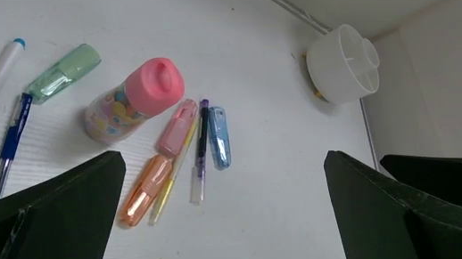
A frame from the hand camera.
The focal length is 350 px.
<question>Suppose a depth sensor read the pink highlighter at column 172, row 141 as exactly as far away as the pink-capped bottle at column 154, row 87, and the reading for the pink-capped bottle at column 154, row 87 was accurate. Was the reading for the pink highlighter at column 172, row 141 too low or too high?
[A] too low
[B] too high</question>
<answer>[A]</answer>
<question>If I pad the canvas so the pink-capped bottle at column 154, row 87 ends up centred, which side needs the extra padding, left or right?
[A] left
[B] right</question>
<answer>[A]</answer>
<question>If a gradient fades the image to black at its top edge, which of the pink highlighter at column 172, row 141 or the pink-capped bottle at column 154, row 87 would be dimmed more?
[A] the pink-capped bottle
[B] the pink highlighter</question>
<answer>[A]</answer>
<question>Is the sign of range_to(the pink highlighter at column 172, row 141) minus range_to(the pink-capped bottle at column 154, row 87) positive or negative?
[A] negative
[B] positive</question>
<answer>[B]</answer>
